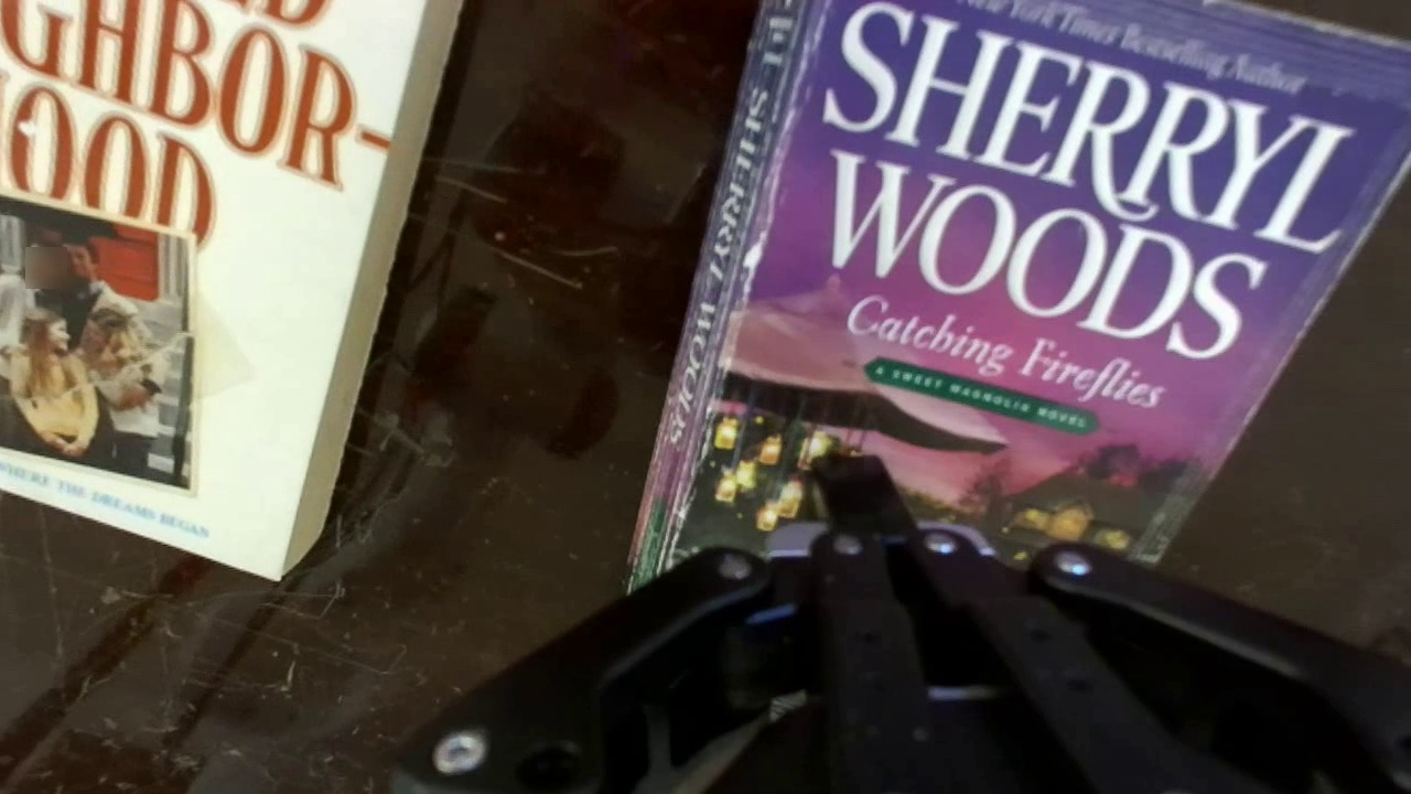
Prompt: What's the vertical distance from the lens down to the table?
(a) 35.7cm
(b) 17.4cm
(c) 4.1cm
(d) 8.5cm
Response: (b)

